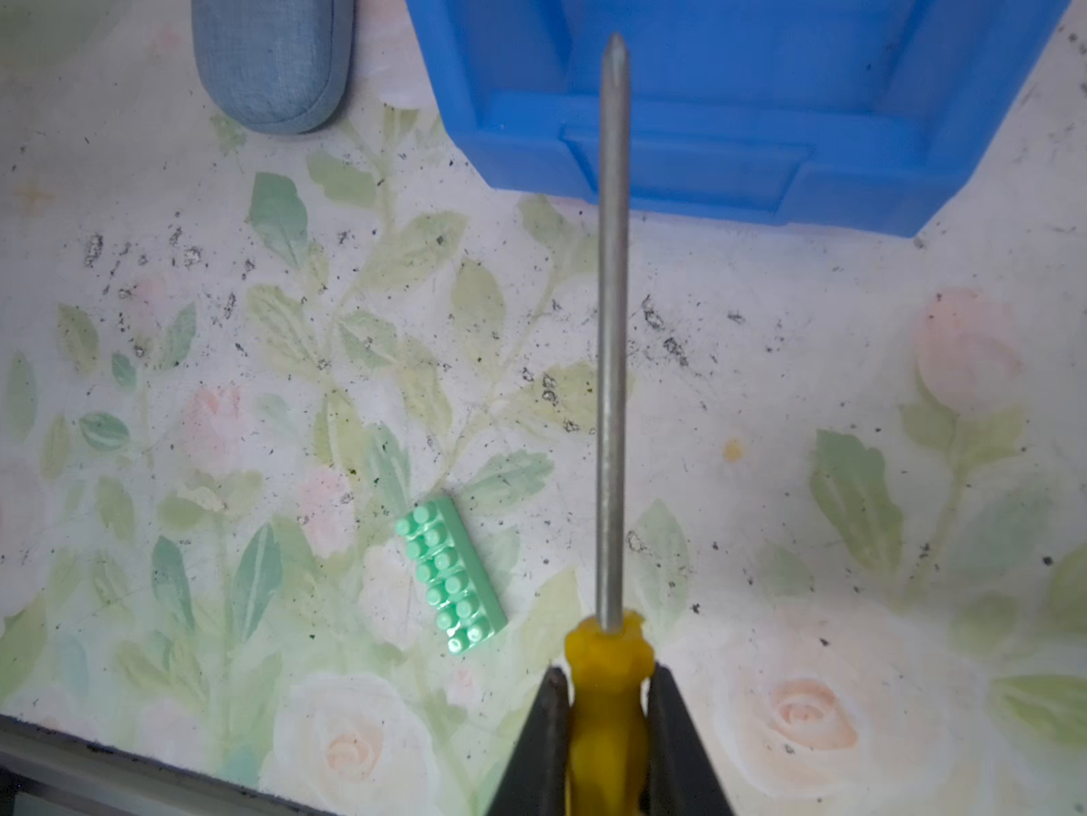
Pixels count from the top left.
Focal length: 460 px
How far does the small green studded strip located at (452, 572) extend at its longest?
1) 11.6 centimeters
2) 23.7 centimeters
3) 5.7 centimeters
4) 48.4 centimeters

3) 5.7 centimeters

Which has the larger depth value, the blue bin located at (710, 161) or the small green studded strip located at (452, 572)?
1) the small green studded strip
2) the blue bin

1) the small green studded strip

